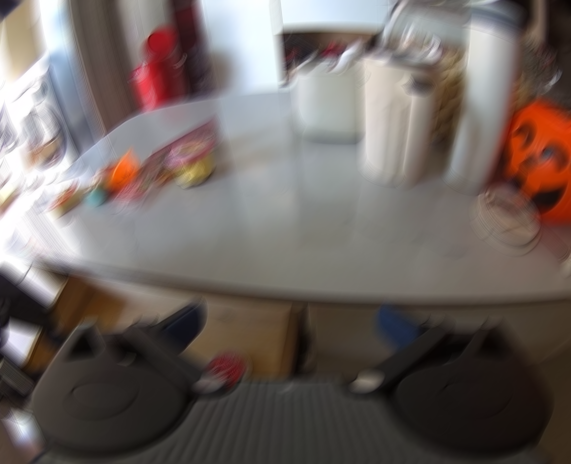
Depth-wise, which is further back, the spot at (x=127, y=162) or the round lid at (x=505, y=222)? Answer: Between the round lid at (x=505, y=222) and the spot at (x=127, y=162), the one that lies farther from the camera is the spot at (x=127, y=162).
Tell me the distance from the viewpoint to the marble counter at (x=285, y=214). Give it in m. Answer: Seen from the camera, the marble counter at (x=285, y=214) lies at a depth of 0.233 m.
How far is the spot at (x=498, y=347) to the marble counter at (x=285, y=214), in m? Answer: A straight line from the spot at (x=498, y=347) to the marble counter at (x=285, y=214) would be 0.193 m long.
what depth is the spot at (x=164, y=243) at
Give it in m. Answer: From where the picture was taken, the spot at (x=164, y=243) is about 0.228 m away.
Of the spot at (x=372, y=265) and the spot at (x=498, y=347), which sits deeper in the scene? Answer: Looking at the spot at (x=372, y=265) and the spot at (x=498, y=347), the one further back is the spot at (x=372, y=265).
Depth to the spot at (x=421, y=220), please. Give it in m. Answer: Looking through the camera, the spot at (x=421, y=220) is about 0.210 m away.
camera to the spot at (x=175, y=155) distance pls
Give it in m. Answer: The spot at (x=175, y=155) lies at roughly 0.260 m from the camera.
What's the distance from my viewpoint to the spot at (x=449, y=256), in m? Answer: The distance between the lens and the spot at (x=449, y=256) is 0.182 m.
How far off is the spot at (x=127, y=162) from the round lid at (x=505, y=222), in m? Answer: The spot at (x=127, y=162) lies at a distance from the round lid at (x=505, y=222) of about 0.447 m.
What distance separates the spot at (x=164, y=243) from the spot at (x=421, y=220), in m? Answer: Measured point to point, the spot at (x=164, y=243) and the spot at (x=421, y=220) are 0.229 m apart.
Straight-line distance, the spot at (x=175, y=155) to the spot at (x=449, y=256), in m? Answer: The distance from the spot at (x=175, y=155) to the spot at (x=449, y=256) is 0.282 m.
